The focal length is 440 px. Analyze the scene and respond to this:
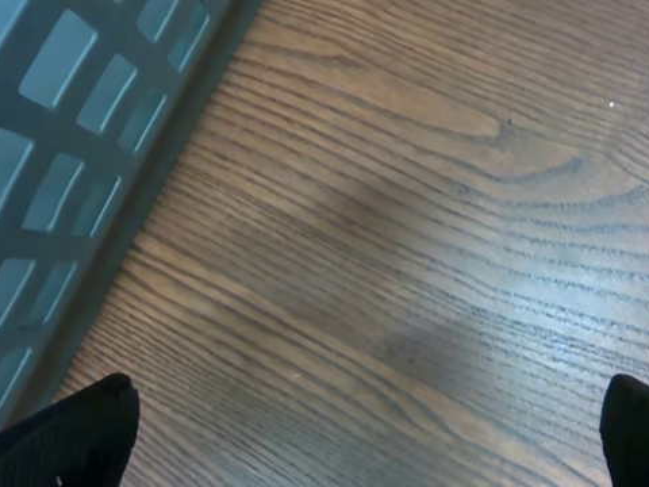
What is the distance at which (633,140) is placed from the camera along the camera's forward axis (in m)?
0.188

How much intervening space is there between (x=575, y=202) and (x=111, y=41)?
19.1 cm

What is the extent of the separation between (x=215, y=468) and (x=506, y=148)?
0.200 meters

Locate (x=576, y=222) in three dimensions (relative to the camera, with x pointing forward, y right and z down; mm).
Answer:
(188, 114, -10)

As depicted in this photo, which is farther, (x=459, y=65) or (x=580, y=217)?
(x=459, y=65)

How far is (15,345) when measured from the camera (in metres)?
0.168

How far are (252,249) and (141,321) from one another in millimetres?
65

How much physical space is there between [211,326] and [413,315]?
0.314 feet

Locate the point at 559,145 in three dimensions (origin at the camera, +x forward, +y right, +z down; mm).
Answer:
(194, 109, -46)

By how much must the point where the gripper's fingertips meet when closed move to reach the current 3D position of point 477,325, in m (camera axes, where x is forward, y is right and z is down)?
(0.096, 0.060, 0.002)

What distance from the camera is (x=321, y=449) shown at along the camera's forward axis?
0.197m

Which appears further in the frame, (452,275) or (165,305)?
(165,305)

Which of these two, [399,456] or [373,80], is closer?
[399,456]

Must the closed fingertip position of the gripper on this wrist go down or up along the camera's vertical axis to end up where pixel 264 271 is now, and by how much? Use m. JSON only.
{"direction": "up", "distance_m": 0.021}

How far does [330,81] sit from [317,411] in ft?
0.520

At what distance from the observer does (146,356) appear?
0.718ft

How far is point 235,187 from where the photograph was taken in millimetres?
222

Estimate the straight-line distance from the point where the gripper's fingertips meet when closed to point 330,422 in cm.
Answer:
11.3

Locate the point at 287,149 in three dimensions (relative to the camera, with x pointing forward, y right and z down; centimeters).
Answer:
(22.0, -1.8, -4.6)

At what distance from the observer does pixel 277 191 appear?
218mm

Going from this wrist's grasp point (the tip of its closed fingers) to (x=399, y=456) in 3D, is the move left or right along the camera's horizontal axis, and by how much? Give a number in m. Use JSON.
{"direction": "right", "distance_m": 0.025}

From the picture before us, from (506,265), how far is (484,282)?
0.48 inches

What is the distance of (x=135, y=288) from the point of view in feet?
0.738

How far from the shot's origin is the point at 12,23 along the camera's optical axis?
0.114m

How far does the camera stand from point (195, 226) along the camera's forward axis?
223mm
